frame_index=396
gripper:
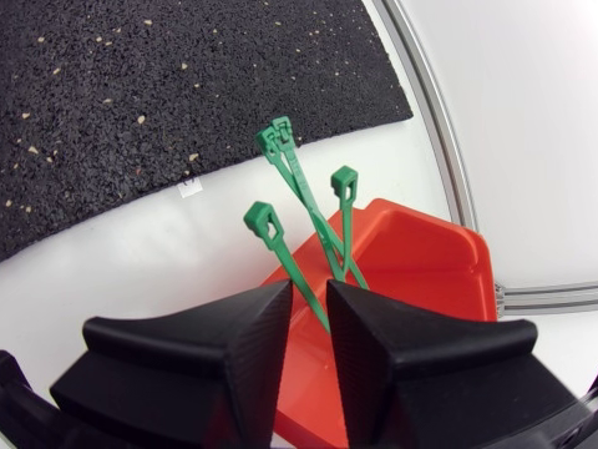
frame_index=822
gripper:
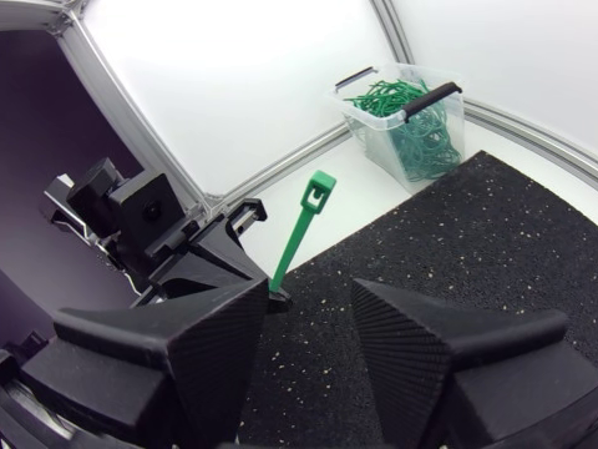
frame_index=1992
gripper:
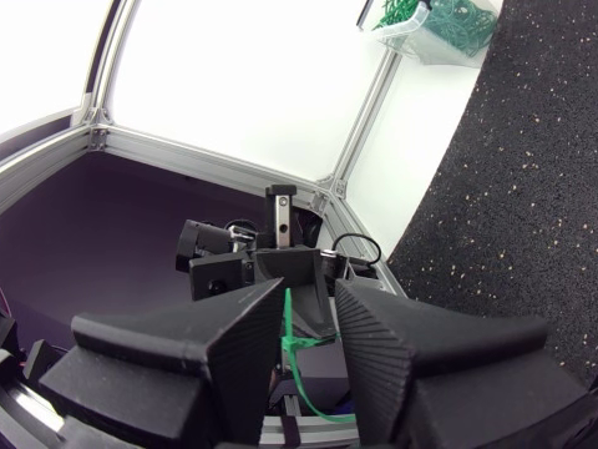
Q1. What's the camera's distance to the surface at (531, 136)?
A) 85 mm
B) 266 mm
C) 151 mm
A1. B

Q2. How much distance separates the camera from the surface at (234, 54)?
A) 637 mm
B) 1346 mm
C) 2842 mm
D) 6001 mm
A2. A

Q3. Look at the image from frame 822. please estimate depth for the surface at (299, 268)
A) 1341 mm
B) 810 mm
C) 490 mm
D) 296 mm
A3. C

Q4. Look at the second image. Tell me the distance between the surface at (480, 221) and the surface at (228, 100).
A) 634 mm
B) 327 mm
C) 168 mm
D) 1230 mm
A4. A

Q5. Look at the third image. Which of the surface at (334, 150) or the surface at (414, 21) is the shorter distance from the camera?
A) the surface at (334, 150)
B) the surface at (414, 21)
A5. B

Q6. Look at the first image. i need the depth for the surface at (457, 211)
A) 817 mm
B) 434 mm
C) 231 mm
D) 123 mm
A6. B

